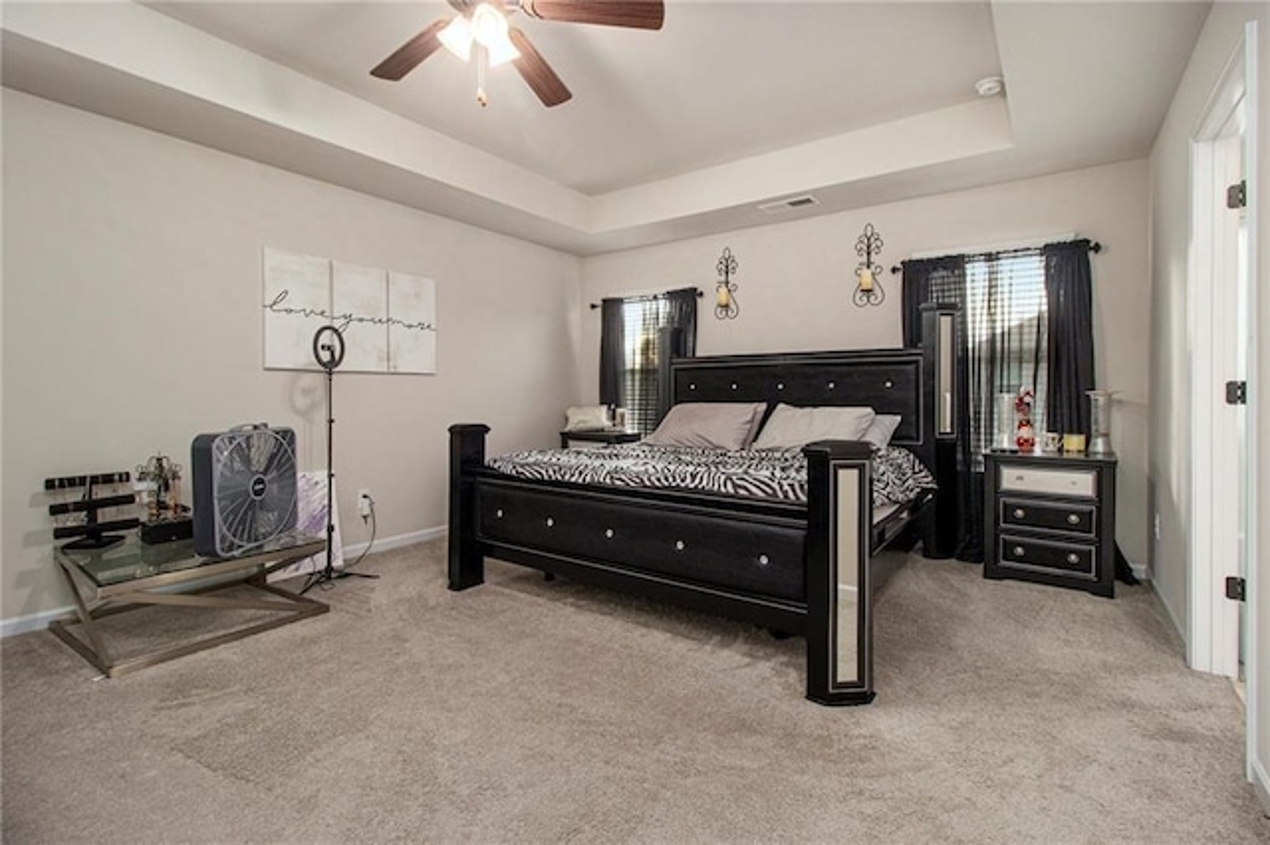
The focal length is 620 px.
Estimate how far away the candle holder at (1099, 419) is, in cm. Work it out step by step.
Edge pixels: (1100, 389), (1099, 455)
Real size ≈ 38.7 cm
Size in pixels = √((1100 − 1099)² + (455 − 389)²) = 66 px
Depth = focal length × real size / size in pixels = 620 × 38.7 / 66 = 363.5 cm
